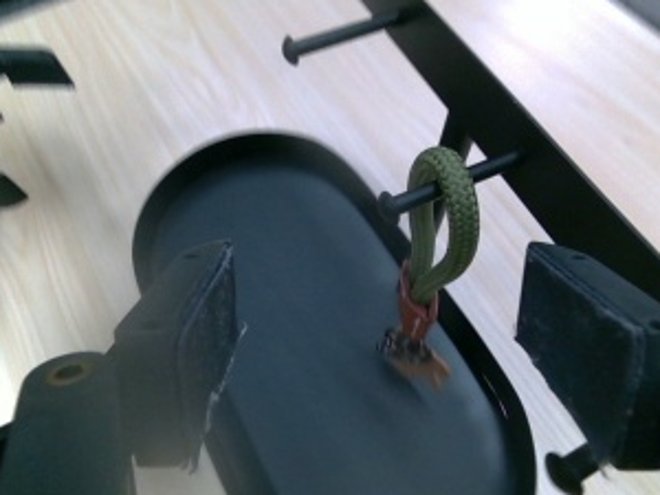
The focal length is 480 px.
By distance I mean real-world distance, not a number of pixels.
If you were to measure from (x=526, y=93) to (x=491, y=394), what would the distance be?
24.0 cm

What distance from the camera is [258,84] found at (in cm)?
38.3

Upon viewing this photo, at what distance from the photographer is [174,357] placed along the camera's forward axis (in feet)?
0.223

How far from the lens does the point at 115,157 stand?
13.96 inches

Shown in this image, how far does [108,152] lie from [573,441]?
0.363 meters

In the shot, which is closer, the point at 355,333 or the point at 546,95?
the point at 355,333

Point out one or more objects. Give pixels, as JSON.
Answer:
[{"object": "keychain", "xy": [443, 216]}]

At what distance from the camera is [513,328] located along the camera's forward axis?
11.70 inches

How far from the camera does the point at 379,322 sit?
0.297 metres

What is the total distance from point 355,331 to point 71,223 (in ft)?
0.687

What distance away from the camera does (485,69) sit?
0.421 ft

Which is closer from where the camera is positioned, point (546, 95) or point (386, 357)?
point (386, 357)

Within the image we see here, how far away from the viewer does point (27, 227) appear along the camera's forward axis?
1.085 feet

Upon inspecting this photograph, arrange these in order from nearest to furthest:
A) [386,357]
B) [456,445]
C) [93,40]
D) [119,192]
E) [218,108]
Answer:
[456,445]
[386,357]
[119,192]
[218,108]
[93,40]

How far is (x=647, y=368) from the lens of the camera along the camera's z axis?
0.215ft

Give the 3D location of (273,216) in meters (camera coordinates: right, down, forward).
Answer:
(-0.038, -0.021, 0.331)

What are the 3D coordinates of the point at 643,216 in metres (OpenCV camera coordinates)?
(0.218, -0.021, 0.327)

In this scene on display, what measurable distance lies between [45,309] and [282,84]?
23.6cm
